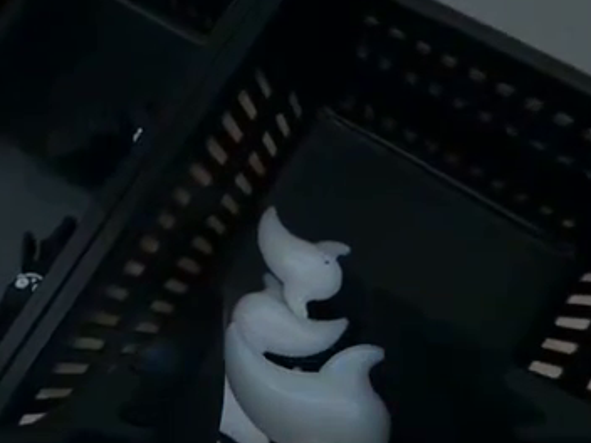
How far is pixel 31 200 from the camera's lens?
0.560ft

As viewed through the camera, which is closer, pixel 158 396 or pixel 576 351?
pixel 158 396

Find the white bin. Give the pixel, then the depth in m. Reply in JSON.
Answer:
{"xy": [491, 237], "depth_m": 0.161}

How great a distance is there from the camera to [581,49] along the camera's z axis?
177 millimetres

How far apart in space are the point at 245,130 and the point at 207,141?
1.6 centimetres

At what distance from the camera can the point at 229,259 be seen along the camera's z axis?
165mm

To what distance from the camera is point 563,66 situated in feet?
0.377

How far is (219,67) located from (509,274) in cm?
9.9

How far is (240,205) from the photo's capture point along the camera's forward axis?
0.162 metres

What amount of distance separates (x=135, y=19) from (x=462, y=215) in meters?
0.122

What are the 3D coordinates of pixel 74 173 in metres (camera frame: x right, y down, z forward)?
(-0.072, -0.016, 0.171)

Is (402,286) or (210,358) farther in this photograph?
(402,286)

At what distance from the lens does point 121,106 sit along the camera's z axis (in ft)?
0.571

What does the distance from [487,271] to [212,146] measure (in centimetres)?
8.7

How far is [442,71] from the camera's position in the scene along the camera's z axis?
131 mm

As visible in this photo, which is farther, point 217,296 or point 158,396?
point 217,296

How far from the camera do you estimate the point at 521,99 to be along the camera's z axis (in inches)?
4.92

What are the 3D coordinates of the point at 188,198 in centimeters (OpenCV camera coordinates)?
(-2.7, -0.6, 13.5)
